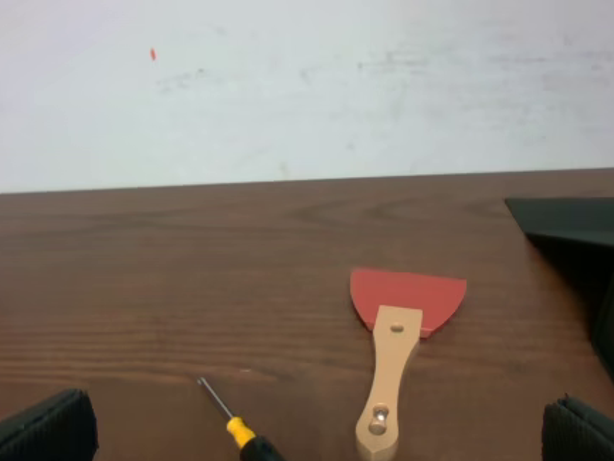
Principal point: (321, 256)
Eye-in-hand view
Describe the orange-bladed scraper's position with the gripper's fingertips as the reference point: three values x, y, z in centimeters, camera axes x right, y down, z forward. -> (6.7, 0.3, 26.8)
